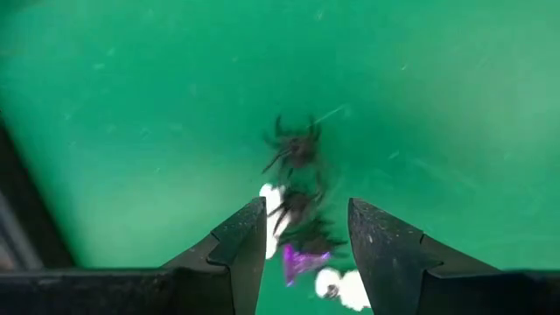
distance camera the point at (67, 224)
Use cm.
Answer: The depth is 16.2cm.
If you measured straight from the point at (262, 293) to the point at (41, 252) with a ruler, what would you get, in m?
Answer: About 0.123m apart.
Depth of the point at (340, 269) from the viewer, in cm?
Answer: I'd say 14.5cm.
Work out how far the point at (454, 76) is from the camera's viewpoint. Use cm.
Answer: 11.8cm from the camera.
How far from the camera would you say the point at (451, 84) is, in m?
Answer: The point at (451, 84) sits about 0.119m away.
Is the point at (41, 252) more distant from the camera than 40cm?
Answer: No.
